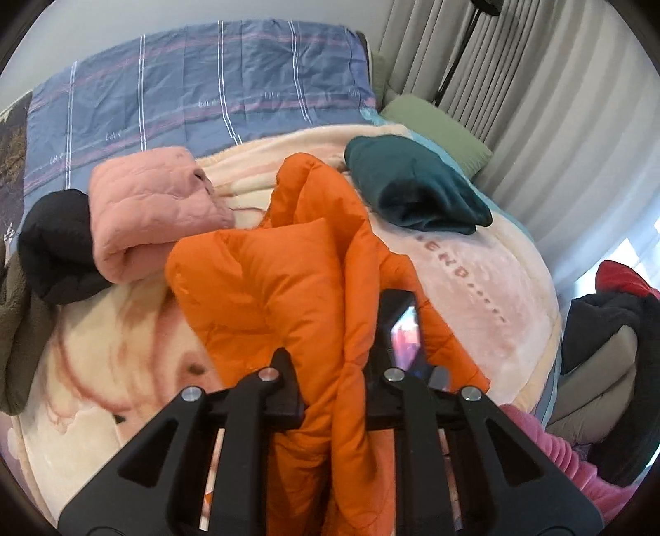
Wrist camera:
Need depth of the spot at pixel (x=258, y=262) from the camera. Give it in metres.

Approx. 0.094 m.

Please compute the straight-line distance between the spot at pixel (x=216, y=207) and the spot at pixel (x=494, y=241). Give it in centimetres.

Approx. 55.0 cm.

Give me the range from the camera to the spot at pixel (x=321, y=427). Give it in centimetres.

Approx. 6.8 cm.

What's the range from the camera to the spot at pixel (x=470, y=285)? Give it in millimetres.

Approx. 376 mm.

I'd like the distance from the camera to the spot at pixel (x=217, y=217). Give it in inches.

Approx. 12.5 in.

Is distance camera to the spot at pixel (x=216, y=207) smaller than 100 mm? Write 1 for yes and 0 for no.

0

